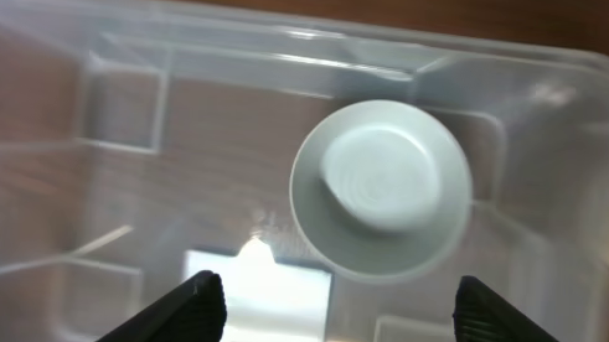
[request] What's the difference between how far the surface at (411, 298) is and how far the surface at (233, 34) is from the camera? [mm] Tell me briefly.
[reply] That's about 107 millimetres.
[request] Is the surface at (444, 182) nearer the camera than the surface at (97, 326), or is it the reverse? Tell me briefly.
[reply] The surface at (444, 182), I think.
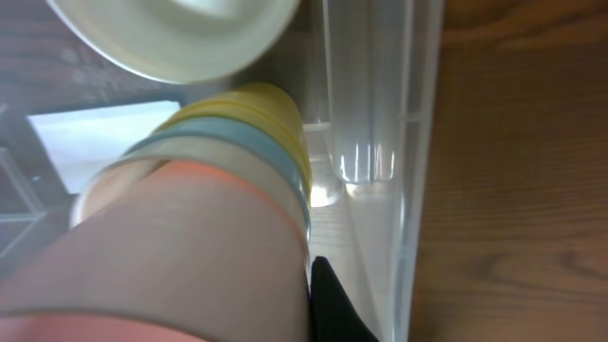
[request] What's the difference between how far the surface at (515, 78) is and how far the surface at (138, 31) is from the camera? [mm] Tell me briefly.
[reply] That's about 45 millimetres.
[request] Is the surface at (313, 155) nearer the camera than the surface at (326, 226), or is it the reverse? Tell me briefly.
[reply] The surface at (313, 155), I think.
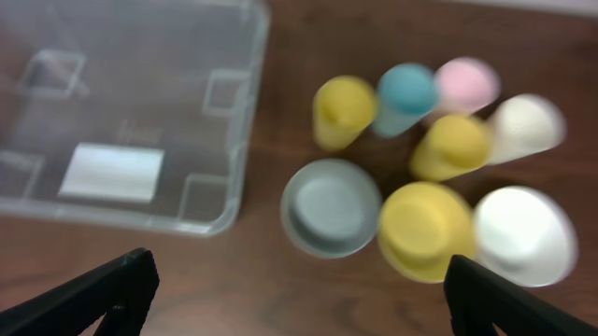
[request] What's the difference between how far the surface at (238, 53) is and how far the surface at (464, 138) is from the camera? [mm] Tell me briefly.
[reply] That's about 76 millimetres.
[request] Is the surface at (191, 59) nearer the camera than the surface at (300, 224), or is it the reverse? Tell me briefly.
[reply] The surface at (300, 224), I think.
